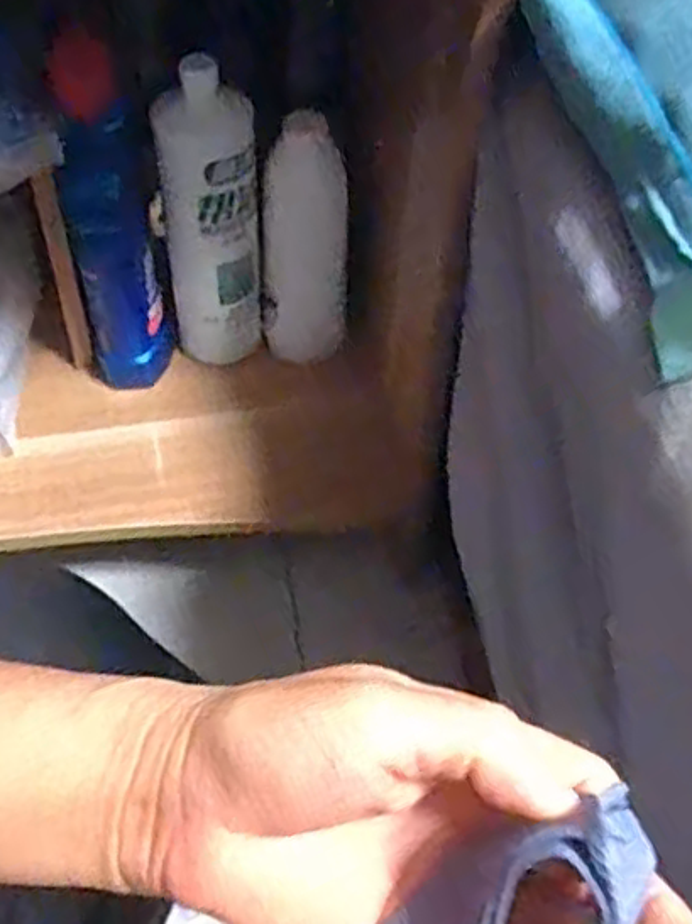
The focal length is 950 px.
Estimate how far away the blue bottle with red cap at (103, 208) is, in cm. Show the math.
Edges: (75, 23), (136, 388)
Real span ≈ 27.7 cm
Span in pixels = sqrt((136 - 75)^2 + (388 - 23)^2) = 370 px
Depth = focal length * real span / span in pixels = 950 * 27.7 / 370 = 71.1 cm
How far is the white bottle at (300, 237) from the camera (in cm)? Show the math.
Edges: (305, 109), (305, 364)
Real span ≈ 20.5 cm
Span in pixels = 364 - 109 = 255 px
Depth = focal length * real span / span in pixels = 950 * 20.5 / 255 = 76.4 cm
